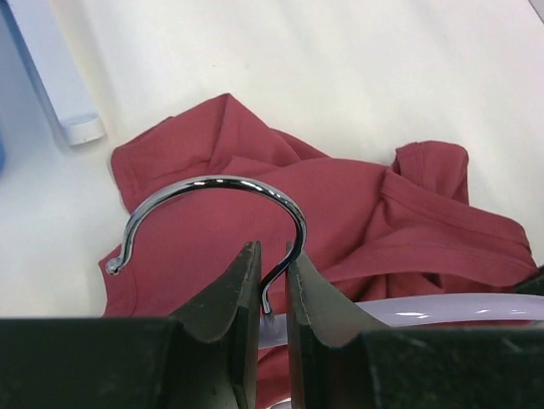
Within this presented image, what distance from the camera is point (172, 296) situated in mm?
257

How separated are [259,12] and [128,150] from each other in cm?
20.6

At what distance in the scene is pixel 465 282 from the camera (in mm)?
289

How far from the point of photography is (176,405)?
43 millimetres

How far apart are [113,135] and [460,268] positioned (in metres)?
0.287

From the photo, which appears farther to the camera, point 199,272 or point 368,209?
point 368,209

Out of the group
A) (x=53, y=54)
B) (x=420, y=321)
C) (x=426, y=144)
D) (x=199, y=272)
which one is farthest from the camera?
(x=426, y=144)

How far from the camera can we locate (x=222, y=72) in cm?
36.4

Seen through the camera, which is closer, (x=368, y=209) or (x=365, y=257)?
(x=365, y=257)

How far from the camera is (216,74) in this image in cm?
36.1

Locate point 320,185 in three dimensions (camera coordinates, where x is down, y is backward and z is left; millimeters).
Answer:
(-15, -306, -38)

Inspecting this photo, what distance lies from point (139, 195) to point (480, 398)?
29.9 centimetres

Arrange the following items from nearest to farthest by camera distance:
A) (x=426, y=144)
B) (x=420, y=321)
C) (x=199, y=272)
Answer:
(x=420, y=321)
(x=199, y=272)
(x=426, y=144)

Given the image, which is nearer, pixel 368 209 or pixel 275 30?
pixel 368 209

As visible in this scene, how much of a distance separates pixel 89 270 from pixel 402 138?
30.9 cm

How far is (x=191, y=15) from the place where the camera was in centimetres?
37.6

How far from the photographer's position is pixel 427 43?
0.447 m

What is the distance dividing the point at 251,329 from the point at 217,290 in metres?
0.014

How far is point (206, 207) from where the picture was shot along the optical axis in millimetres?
276

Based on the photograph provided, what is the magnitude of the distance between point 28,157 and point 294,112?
227mm

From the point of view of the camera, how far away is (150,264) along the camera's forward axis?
26.0cm

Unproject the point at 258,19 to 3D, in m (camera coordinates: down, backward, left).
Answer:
(-0.189, -0.395, 0.014)

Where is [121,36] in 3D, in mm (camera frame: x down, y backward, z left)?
(-152, -349, 137)
